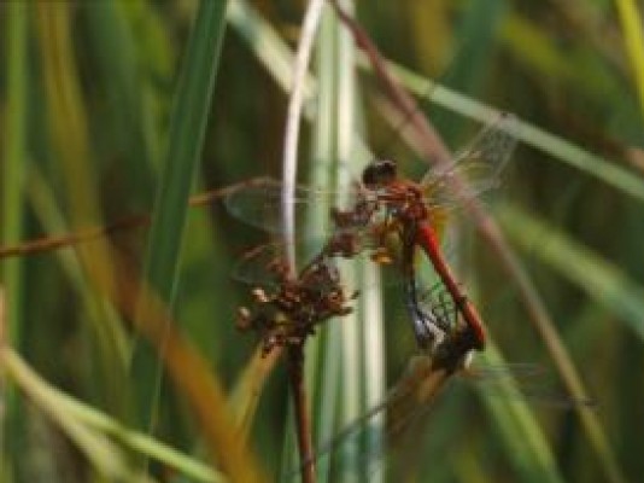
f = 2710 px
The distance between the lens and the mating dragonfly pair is 0.478 metres.
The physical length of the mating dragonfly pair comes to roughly 0.056 metres.
